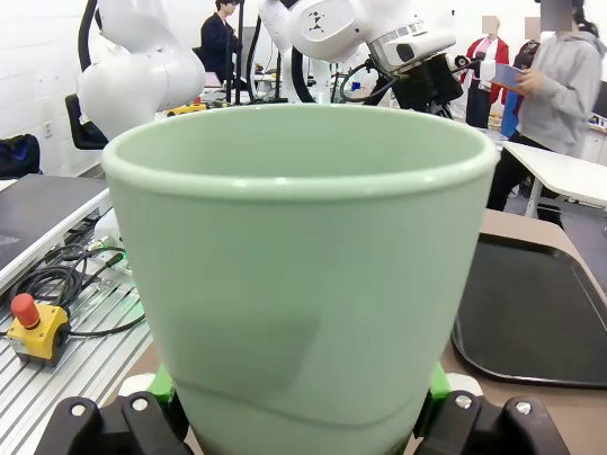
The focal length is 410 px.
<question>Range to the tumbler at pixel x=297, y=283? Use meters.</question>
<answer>0.060 meters</answer>
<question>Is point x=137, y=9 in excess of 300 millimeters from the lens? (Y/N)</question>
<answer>Y</answer>
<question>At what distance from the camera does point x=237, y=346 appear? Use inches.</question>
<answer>2.7 inches</answer>
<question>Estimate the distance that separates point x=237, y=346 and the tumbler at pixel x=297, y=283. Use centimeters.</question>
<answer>1.8 centimeters</answer>
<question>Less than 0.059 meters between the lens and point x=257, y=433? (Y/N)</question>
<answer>N</answer>
